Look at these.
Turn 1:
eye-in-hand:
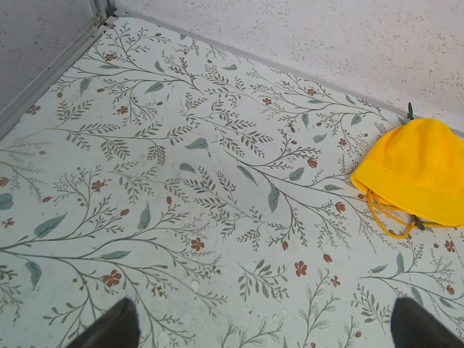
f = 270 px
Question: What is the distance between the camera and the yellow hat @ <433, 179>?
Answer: Depth: 372 millimeters.

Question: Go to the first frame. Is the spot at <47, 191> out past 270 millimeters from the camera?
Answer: yep

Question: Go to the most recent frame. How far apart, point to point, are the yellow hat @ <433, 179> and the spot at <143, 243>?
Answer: About 411 millimeters apart.

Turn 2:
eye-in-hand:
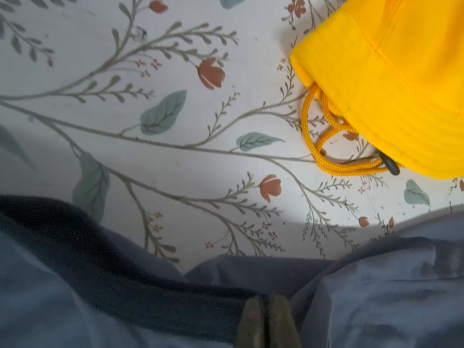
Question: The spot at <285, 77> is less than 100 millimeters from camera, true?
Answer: nope

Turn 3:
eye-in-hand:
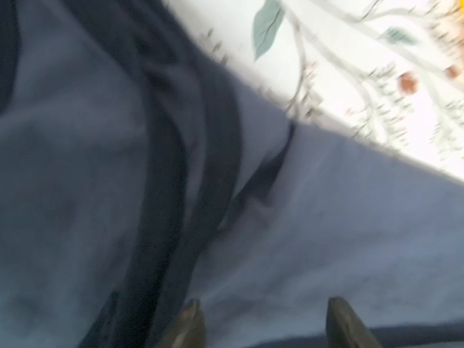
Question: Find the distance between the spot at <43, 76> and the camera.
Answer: Estimated at 127 millimeters.

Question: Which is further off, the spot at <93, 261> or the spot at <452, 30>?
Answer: Farther: the spot at <452, 30>

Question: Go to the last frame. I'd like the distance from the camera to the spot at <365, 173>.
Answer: Its depth is about 144 millimeters.

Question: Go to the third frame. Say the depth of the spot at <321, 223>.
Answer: Maybe 138 millimeters.

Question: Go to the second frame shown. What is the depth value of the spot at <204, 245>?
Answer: 160 millimeters or so.

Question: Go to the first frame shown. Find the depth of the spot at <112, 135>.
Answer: Somewhere near 392 millimeters.

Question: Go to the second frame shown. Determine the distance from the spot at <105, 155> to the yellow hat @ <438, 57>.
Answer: That's roughly 217 millimeters.

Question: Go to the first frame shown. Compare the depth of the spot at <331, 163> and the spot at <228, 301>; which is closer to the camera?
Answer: Looks like the spot at <228, 301>.

